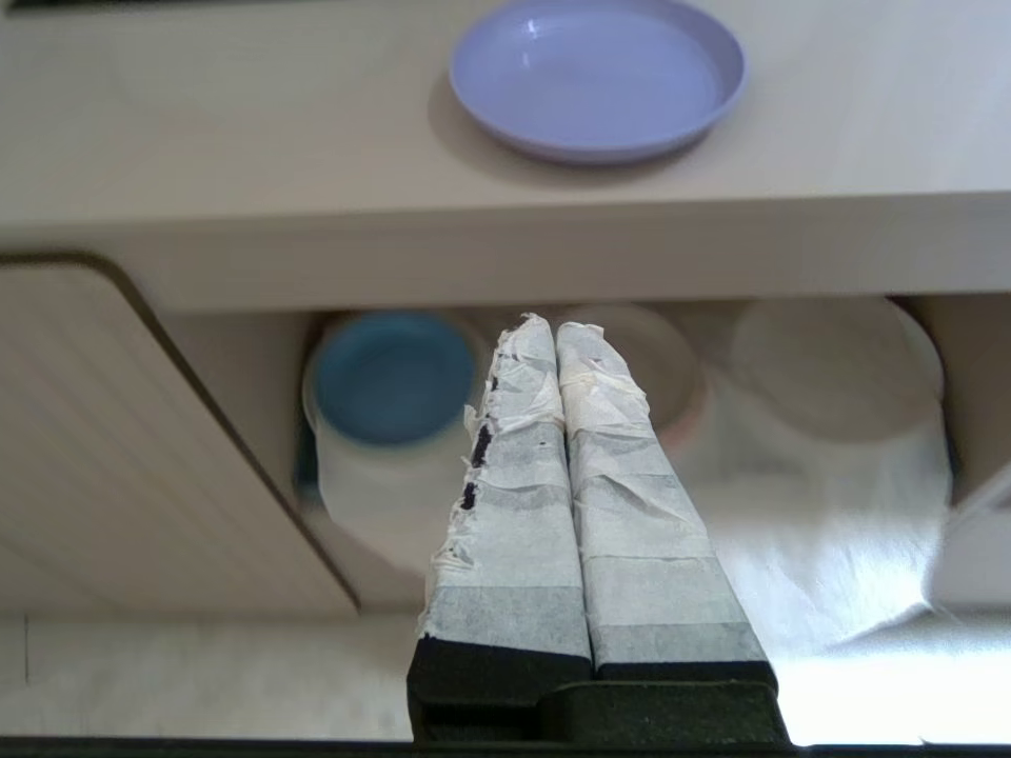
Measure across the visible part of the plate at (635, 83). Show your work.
Physical size ≈ 19.6 cm
Endpoints: (450, 83), (744, 83)
Size in the image = 744 - 450 = 294 px
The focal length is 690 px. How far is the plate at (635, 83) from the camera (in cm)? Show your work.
Depth = focal length * physical size / size in the image = 690 * 19.6 / 294 = 46.0 cm
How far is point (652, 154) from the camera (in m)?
0.423
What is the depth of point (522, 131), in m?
0.454
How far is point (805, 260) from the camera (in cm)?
45.9
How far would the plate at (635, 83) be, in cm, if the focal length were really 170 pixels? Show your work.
Depth = focal length * physical size / size in the image = 170 * 19.6 / 294 = 11.3 cm
